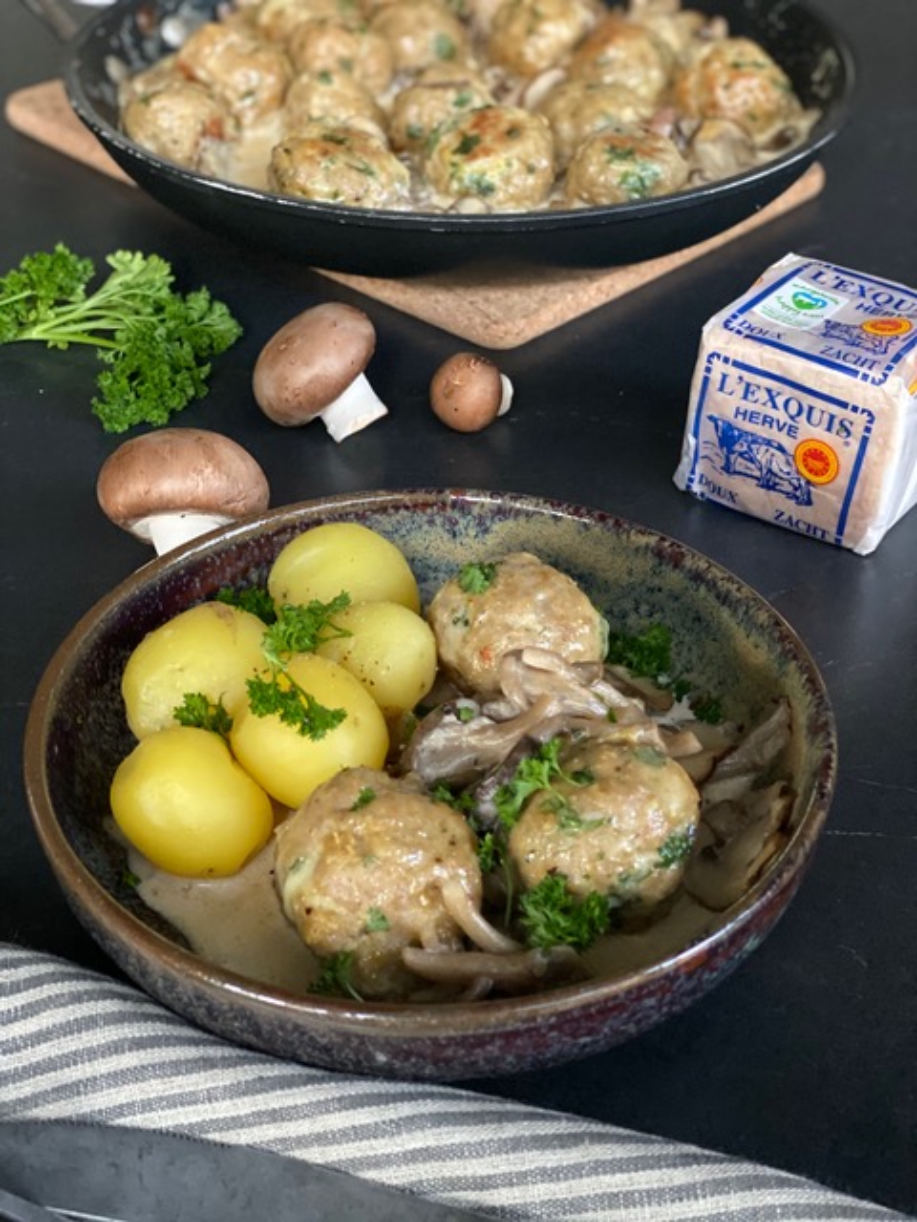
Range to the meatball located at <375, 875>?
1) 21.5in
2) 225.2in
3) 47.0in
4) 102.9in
1)

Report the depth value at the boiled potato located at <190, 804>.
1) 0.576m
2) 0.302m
1)

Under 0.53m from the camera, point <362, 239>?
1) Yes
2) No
2)

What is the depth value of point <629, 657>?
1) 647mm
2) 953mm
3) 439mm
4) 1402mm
1)

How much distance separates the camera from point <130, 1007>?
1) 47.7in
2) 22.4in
2)

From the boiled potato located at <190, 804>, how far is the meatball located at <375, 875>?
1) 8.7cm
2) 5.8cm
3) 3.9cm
2)

